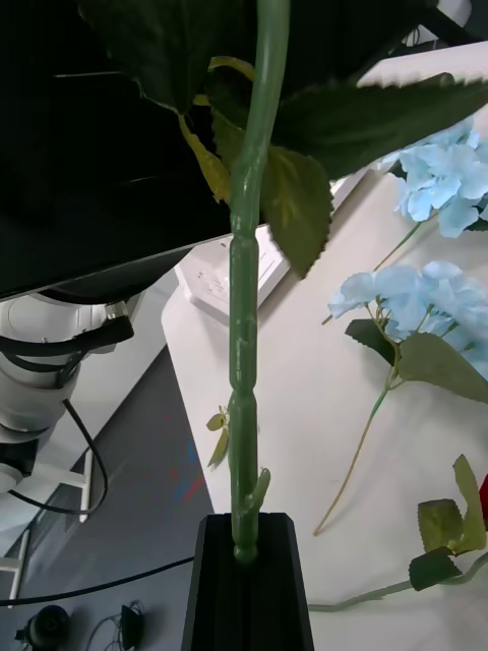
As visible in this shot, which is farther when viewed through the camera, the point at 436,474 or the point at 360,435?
the point at 360,435

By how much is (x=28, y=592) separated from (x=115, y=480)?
1.23 meters

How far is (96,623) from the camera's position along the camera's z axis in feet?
6.91

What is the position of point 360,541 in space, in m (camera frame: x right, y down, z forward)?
(0.114, 0.202, 0.373)

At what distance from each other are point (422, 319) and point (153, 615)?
80.23 inches

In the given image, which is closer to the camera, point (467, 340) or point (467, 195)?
point (467, 340)

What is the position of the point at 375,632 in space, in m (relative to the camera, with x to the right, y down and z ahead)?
(0.114, 0.254, 0.328)

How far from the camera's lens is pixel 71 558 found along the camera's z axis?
104.80 inches

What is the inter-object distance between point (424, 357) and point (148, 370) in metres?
2.85

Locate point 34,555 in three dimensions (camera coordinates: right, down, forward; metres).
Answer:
(-1.662, 1.860, 3.208)

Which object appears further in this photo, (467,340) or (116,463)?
(116,463)

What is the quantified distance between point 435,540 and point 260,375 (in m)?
0.35

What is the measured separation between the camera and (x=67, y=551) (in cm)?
275.3

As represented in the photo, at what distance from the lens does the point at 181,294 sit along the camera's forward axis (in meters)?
1.03

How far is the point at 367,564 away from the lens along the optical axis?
1.174ft

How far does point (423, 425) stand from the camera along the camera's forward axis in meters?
0.38

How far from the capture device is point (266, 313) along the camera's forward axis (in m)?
0.68

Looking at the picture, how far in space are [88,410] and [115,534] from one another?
3.165 feet

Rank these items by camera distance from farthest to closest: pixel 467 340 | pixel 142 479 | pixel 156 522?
pixel 142 479, pixel 156 522, pixel 467 340

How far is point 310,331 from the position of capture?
1.859 ft

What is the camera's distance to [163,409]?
259.7cm

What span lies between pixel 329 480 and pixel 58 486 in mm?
3569

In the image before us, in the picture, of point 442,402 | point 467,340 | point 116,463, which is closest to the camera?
point 467,340
